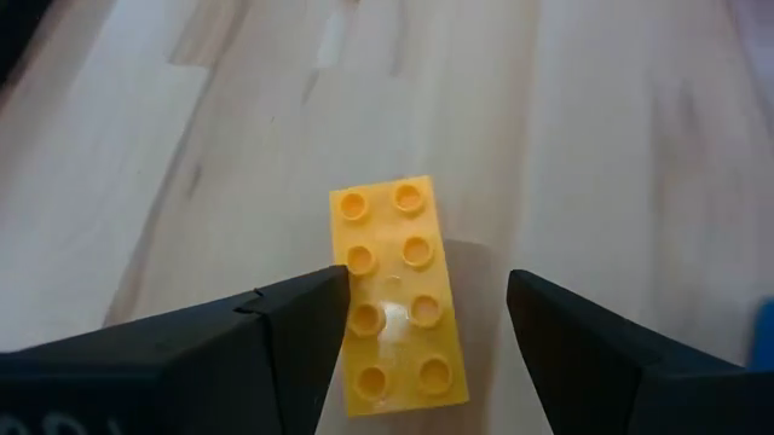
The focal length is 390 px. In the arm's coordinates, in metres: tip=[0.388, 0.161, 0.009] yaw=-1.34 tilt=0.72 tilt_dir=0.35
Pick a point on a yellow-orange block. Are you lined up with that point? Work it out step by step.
Yellow-orange block: pixel (398, 290)
Spot straight below the gripper: (427, 289)
Gap right in the picture ≈ -0.007 m
Gap up in the picture ≈ 0.000 m
Picture right, in the arm's axes = (cos(yaw), sin(yaw)) = (cos(-1.34), sin(-1.34)) = (0.229, -0.973)
Picture up, in the arm's axes = (-sin(yaw), cos(yaw)) = (0.973, 0.229)
Move = gap right × picture right + gap up × picture up = -0.007 × (0.229, -0.973) + 0.000 × (0.973, 0.229) = (-0.002, 0.007) m
Target = tip + move = (0.388, 0.161) + (-0.002, 0.007) = (0.386, 0.168) m
Distance to move = √((-0.002)² + 0.007²) = 0.007 m
Lined up (within 0.02 m)? 0.007 < 0.02, so yes
